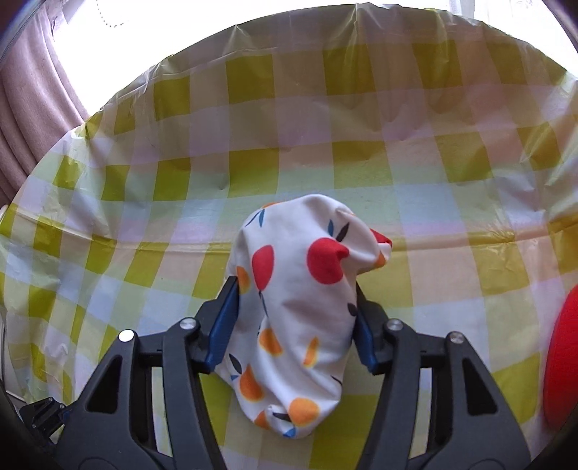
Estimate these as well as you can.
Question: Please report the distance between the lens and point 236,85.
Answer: 20.6 cm.

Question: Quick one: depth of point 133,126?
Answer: 23.9 cm.

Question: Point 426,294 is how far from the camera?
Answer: 12.2 cm.

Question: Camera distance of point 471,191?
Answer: 15.4 cm.

